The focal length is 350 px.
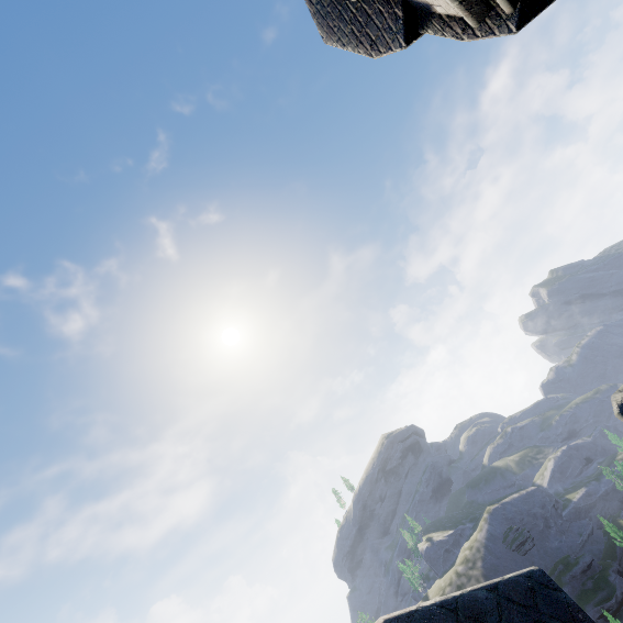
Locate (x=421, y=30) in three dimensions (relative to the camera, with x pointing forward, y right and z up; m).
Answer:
(4.26, 1.41, 3.56)

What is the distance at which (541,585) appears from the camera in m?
2.27

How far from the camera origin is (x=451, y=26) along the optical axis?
12.9 feet

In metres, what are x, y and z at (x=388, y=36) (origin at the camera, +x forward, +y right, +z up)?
(4.43, 1.03, 3.60)

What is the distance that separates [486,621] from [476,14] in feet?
16.9

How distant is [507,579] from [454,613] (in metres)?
0.52

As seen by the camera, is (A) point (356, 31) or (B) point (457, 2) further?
(A) point (356, 31)

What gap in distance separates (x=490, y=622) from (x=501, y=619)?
0.09 metres

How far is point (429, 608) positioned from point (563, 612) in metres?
0.95

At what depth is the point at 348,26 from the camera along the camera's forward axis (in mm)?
4835

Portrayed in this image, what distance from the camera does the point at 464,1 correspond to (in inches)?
131

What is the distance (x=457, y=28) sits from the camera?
3.88 metres

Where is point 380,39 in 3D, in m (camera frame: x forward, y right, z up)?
(4.55, 0.95, 3.66)

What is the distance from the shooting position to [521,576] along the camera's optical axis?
7.50 ft

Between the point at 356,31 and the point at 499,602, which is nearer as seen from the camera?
the point at 499,602

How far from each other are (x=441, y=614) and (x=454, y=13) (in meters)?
5.40

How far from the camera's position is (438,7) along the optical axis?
12.3ft

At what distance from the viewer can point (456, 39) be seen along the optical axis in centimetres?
398

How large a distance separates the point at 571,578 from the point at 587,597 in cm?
385

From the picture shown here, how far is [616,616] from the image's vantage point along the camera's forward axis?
69011 millimetres

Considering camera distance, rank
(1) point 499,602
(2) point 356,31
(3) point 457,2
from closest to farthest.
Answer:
1. (1) point 499,602
2. (3) point 457,2
3. (2) point 356,31

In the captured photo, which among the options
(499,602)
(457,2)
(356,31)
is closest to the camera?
(499,602)
